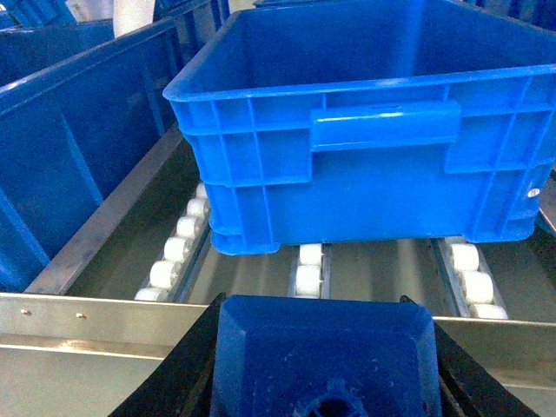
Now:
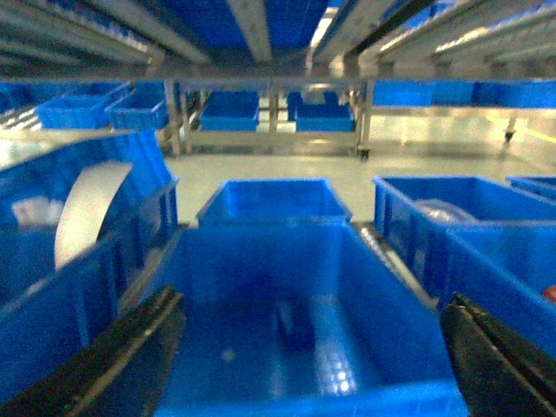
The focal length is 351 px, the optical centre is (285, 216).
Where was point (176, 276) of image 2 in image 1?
[238, 52]
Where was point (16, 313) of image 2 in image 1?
[90, 60]
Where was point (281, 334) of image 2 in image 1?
hidden
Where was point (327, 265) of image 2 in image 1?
[401, 50]
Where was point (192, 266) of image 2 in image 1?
[253, 54]
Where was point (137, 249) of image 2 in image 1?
[196, 53]
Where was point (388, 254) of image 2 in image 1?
hidden
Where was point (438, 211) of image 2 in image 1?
out of view
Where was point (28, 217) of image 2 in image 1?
[83, 14]
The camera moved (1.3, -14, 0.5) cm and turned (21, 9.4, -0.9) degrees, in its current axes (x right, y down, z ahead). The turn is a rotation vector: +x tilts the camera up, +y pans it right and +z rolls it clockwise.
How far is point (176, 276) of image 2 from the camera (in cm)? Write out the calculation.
Match in image 1: (238, 52)
Lens distortion: small
With the camera's turn undone = (238, 52) rotated by (-21, -9.4, 0.9) degrees = (186, 187)
Parallax in y = 187 - 276 = -89 px
Pixels from centre = 187 - 216 = -29 px
Depth = (focal length * move down - pixels from centre * move ahead) / parallax = (351 * (-14) - (-29) * 0.5) / (-89) = (-4914 - (-14.5)) / (-89) = -4899.5 / (-89) = 55.1 cm
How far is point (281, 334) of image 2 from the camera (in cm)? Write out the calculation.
Match in image 1: hidden, so can't triangulate
Depth by eye ≈ 59.2 cm
